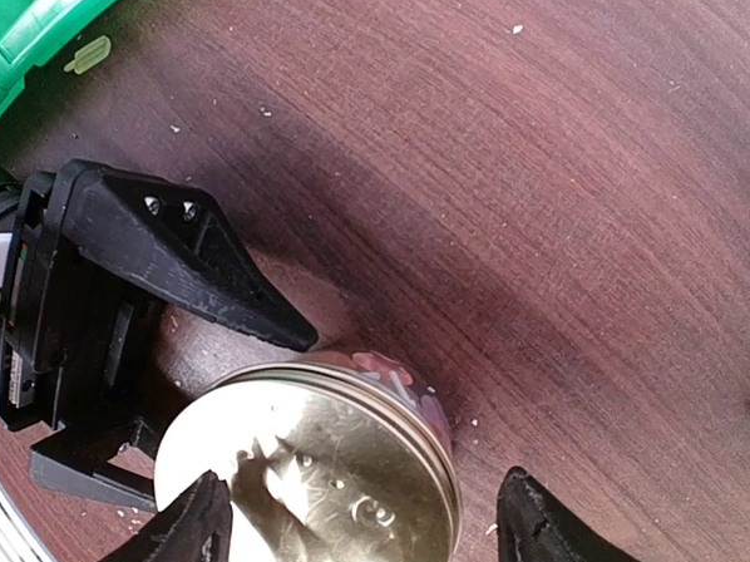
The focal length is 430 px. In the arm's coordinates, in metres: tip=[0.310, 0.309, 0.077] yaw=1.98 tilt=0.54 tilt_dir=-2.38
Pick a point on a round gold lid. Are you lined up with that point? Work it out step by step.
Round gold lid: pixel (332, 492)
Going straight down, the gripper lands at: (361, 495)
Gap right in the picture ≈ -0.006 m
Gap up in the picture ≈ 0.002 m
Picture right, in the arm's axes = (cos(yaw), sin(yaw)) = (cos(1.98), sin(1.98)) = (-0.398, 0.917)
Picture up, in the arm's axes = (-sin(yaw), cos(yaw)) = (-0.917, -0.398)
Move = gap right × picture right + gap up × picture up = -0.006 × (-0.398, 0.917) + 0.002 × (-0.917, -0.398) = (0.001, -0.006) m
New position = tip + move = (0.310, 0.309) + (0.001, -0.006) = (0.311, 0.303) m
Distance to move = √(0.001² + (-0.006)²) = 0.006 m
Lined up (within 0.02 m)? 0.006 < 0.02, so yes
